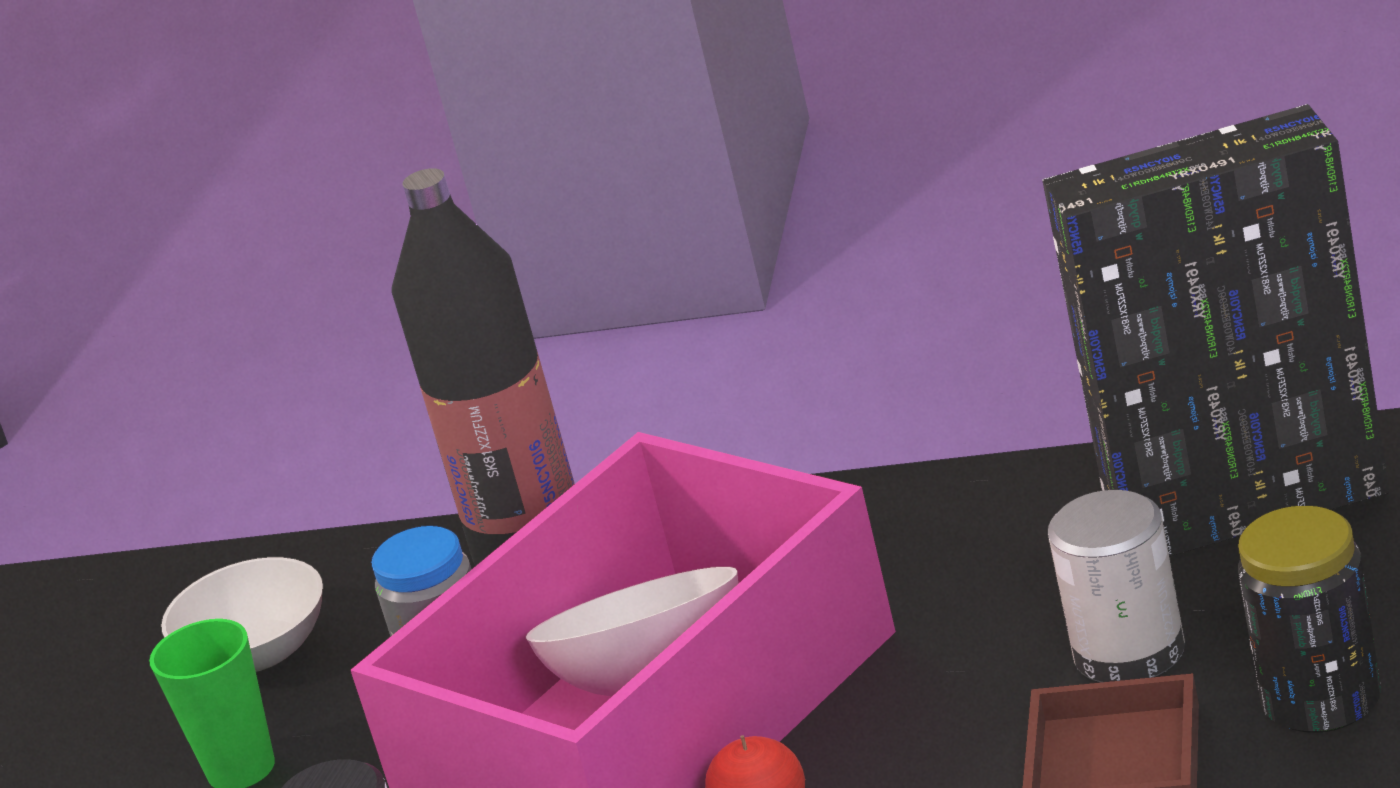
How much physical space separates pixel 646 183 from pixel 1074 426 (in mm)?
602

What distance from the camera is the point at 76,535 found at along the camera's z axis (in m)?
4.046

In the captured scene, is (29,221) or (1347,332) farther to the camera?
(29,221)

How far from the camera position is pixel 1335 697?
2243 mm

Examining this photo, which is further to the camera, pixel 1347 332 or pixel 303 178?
pixel 303 178

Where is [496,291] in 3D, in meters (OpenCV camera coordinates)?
(-0.143, -0.072, 2.519)

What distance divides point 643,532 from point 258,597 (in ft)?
1.022

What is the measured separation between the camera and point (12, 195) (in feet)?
15.975

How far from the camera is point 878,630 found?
2.445 metres

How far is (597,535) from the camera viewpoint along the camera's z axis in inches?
98.35

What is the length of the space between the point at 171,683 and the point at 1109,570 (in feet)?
2.084

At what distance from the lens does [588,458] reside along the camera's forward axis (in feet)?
12.940

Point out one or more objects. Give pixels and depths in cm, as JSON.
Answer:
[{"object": "can", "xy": [1116, 586], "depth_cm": 230.6}, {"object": "box", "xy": [1221, 325], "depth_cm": 238.5}]

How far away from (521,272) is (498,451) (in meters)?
1.596

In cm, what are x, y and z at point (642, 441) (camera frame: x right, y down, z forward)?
(-4.0, 3.3, 251.4)

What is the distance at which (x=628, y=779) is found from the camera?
2268mm

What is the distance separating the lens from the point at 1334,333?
7.887 feet

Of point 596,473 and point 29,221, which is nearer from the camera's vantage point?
point 596,473
